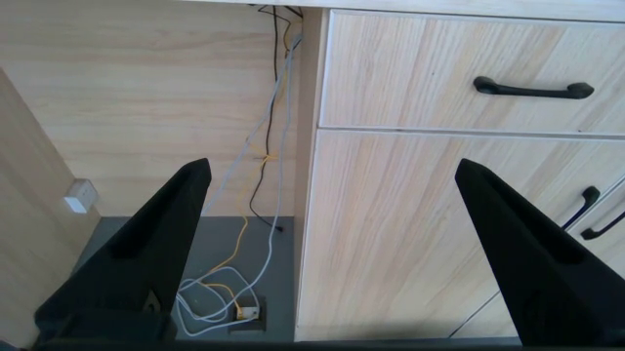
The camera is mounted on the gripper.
Please report the distance between the lens and the drawer @ (439, 68). Use millimeters. Just the number. 325
The spot at pixel (364, 276) vs the spot at pixel (56, 158), which is nearer the lens? spot at pixel (364, 276)
Is the spot at pixel (379, 159) nearer to the point the photo was taken from than the spot at pixel (54, 284)? Reply YES or NO. YES
Is the spot at pixel (532, 127) out past 700 mm from the camera? Reply YES or NO. NO
From this vantage point, how far off is the spot at pixel (350, 90)? Use millimeters. Just the number. 338
I'd like to know the distance between the drawer @ (439, 68) and the spot at pixel (56, 158). Use millimeters. Just the number. 1098
Could you estimate how far the spot at pixel (63, 28) is from the camera? Use millimeters. Just the number. 748
